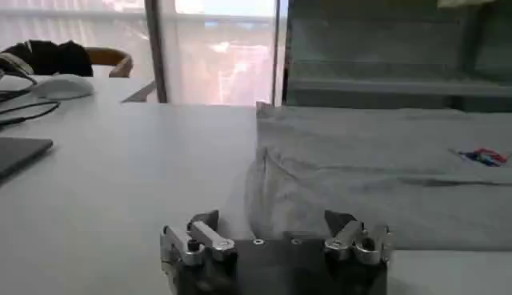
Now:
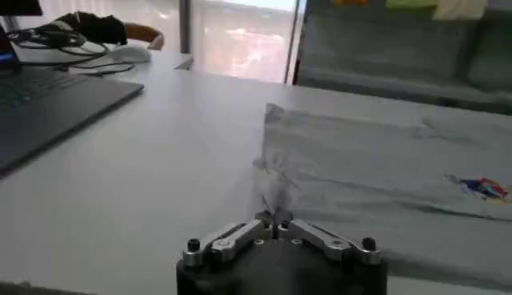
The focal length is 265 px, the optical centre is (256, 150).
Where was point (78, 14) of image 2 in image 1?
[30, 43]
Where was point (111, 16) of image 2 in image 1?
[71, 42]
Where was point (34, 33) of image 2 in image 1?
out of view
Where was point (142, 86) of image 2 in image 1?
[49, 143]
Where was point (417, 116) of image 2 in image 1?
[465, 137]
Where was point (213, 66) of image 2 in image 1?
[192, 85]
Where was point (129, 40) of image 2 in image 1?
[93, 66]
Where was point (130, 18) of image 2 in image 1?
[94, 42]
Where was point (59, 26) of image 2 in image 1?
[5, 58]
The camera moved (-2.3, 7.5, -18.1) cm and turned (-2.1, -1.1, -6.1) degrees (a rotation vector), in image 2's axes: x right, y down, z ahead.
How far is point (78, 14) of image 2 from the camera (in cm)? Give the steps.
Same point in image 1: (30, 43)
Lens distortion: small
With the camera's turn undone = (30, 43) rotated by (2.1, 1.1, 6.1) degrees = (48, 10)
Disparity in x = 48 - 78 = -30 px
Pixels from centre = 48 - 256 = -208 px
Depth = (focal length · move right - pixels from centre · move ahead) / disparity = (265 · (-2.3) - (-208) · (-18.1)) / (-30) = (-609.5 - 3764.8) / (-30) = -4374.3 / (-30) = 145.8 cm
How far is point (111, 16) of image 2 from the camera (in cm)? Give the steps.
Same point in image 1: (71, 42)
Lens distortion: small
With the camera's turn undone = (71, 42) rotated by (2.1, 1.1, 6.1) degrees = (88, 13)
Disparity in x = 88 - 111 = -23 px
Pixels from centre = 88 - 256 = -168 px
Depth = (focal length · move right - pixels from centre · move ahead) / disparity = (265 · (-2.3) - (-168) · (-18.1)) / (-23) = (-609.5 - 3040.8) / (-23) = -3650.3 / (-23) = 158.7 cm
